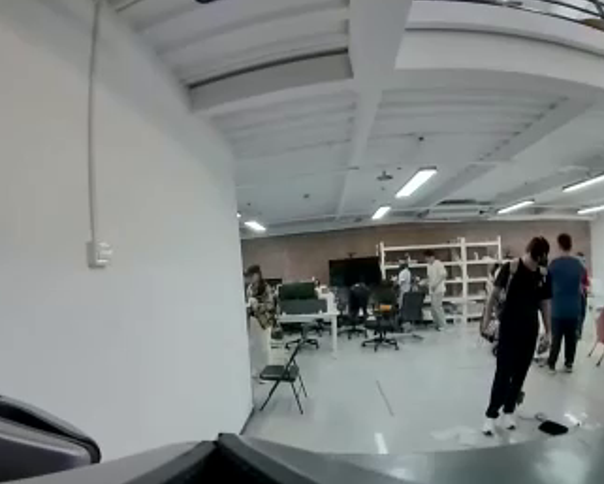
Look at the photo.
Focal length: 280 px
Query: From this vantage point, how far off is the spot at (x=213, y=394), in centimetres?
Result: about 170.5 centimetres
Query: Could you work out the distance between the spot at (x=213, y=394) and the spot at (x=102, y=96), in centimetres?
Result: about 186.5 centimetres
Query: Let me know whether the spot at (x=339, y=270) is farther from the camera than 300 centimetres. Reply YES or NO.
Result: YES
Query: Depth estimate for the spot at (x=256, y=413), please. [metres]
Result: about 2.667 metres
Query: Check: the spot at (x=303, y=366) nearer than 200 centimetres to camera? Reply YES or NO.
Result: NO
